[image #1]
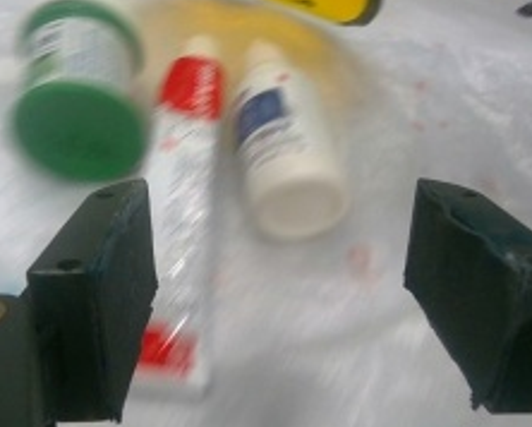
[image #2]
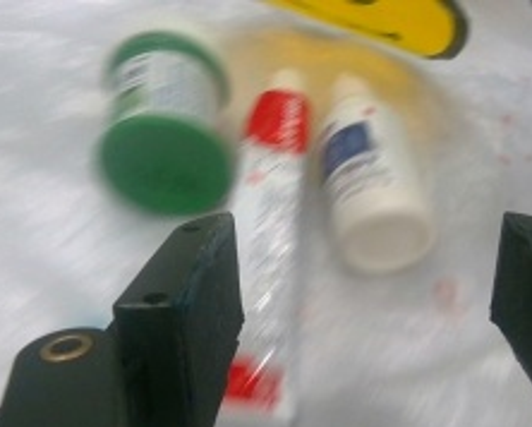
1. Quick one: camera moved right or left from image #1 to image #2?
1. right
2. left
2
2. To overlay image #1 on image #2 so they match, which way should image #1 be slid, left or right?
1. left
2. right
2
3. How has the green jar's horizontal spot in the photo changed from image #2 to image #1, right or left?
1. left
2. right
1
